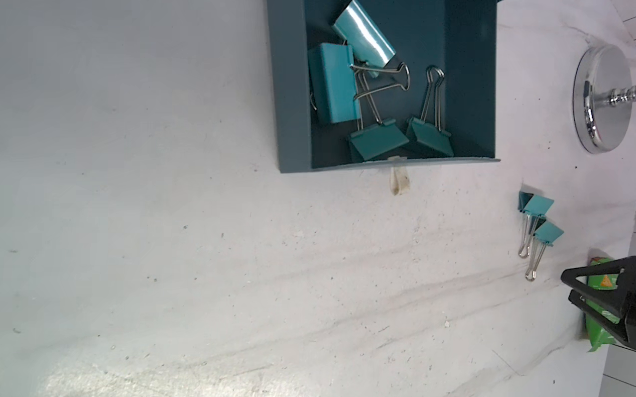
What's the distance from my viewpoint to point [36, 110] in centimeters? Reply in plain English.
Close to 20.1cm.
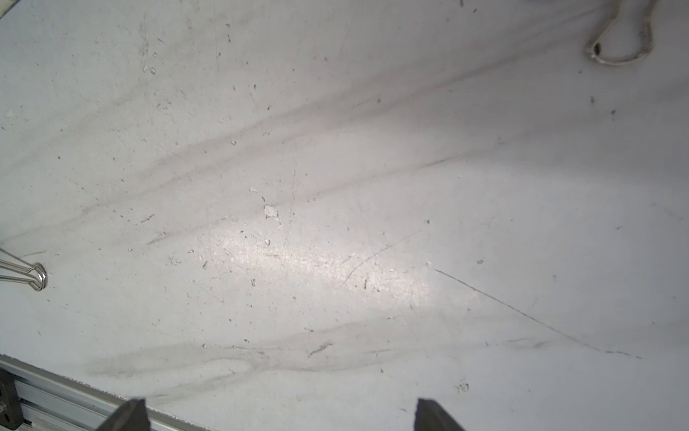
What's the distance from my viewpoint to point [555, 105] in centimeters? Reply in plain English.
Close to 16.3cm.
